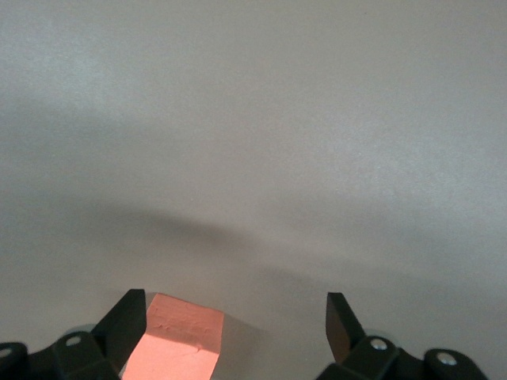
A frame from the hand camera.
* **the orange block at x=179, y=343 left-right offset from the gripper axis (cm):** left by 4.4
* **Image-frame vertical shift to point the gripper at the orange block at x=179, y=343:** down
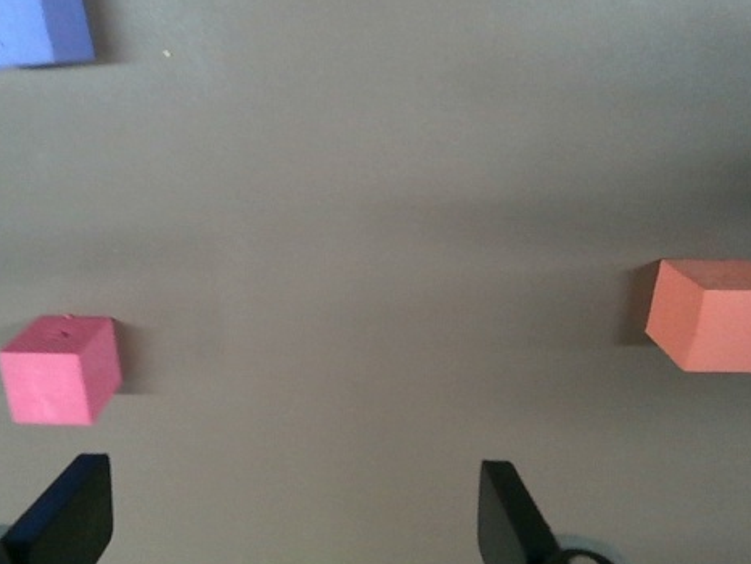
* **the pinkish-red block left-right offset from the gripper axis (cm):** left by 18.6
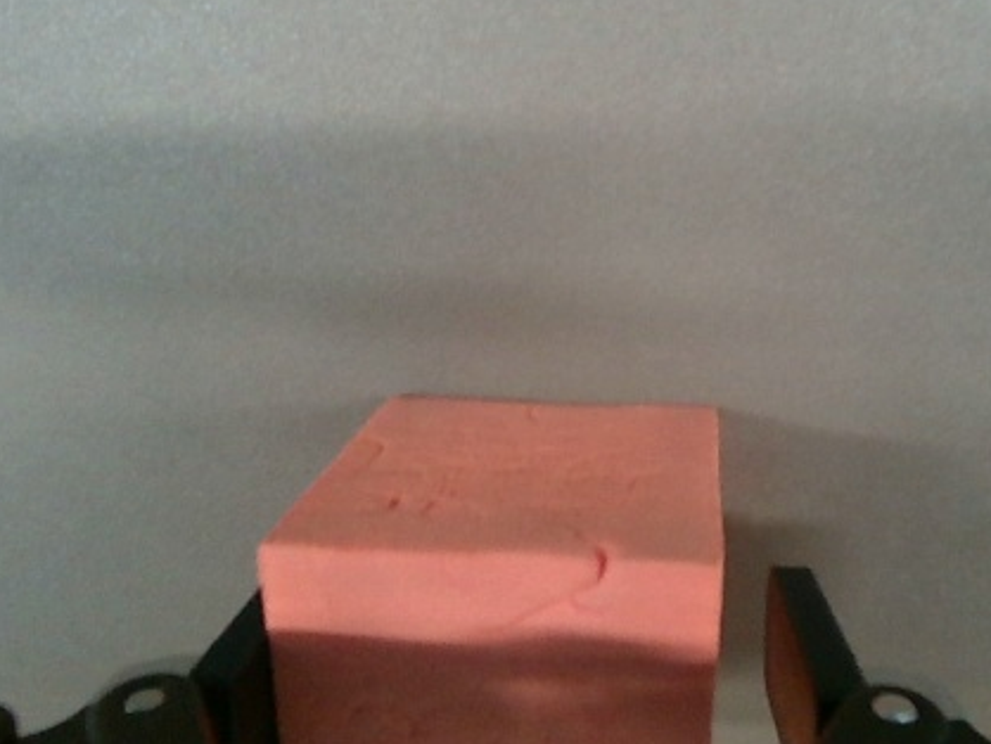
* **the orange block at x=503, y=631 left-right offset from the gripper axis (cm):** left by 0.3
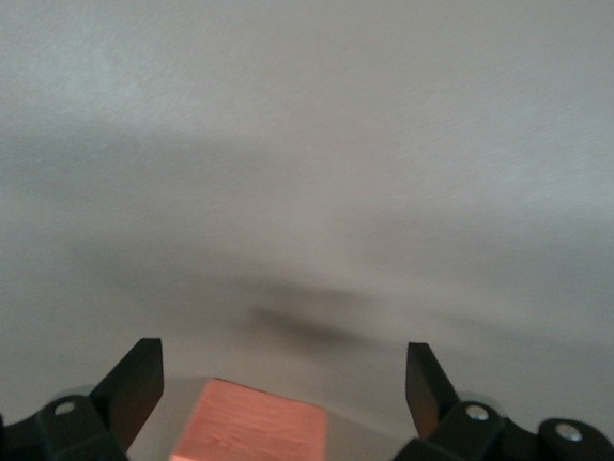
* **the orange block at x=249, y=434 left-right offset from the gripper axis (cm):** left by 1.8
